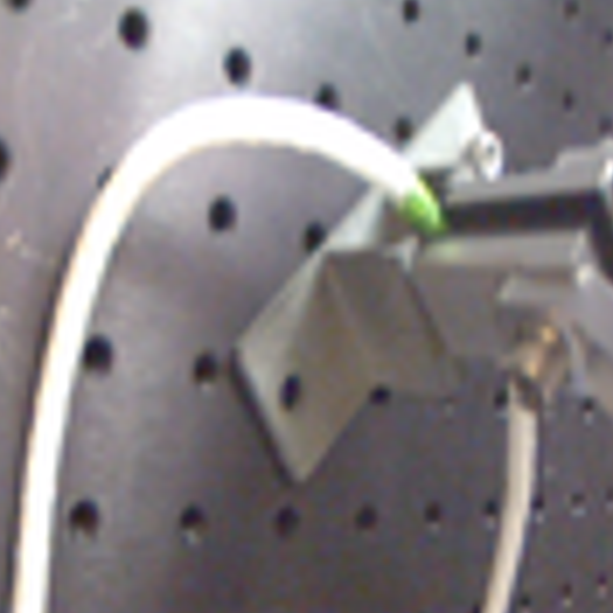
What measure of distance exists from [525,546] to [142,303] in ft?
0.476

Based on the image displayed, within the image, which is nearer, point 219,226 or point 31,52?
point 31,52

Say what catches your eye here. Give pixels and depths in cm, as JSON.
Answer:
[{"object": "fixture", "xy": [344, 344], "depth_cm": 17.3}]

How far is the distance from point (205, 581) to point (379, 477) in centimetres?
5.2

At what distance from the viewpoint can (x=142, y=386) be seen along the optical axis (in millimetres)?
145

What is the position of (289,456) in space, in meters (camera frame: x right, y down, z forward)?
(-0.004, 0.025, 0.165)

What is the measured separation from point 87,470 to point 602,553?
0.202 metres

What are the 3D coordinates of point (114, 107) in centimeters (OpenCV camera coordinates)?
(-3.8, -2.9, 13.8)

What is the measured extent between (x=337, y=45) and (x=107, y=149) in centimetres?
6.2

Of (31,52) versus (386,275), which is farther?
(386,275)

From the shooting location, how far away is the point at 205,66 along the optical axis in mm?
150

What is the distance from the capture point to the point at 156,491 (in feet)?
0.486

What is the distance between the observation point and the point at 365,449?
182 millimetres

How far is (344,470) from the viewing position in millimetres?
179

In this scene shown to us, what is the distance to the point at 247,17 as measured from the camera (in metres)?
0.155

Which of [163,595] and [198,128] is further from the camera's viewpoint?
[163,595]

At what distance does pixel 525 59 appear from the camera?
8.46 inches

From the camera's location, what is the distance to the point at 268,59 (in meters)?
0.159
